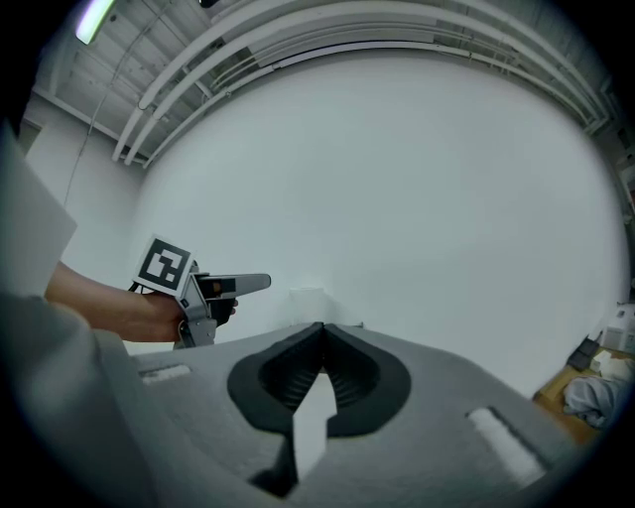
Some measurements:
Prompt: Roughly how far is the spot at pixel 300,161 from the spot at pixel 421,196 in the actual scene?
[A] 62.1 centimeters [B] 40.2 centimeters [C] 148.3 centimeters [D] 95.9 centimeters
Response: [B] 40.2 centimeters

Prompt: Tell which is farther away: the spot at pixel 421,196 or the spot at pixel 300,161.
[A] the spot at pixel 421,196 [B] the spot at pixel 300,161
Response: [B] the spot at pixel 300,161

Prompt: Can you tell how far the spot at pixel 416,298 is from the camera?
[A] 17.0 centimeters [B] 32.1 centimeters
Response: [B] 32.1 centimeters

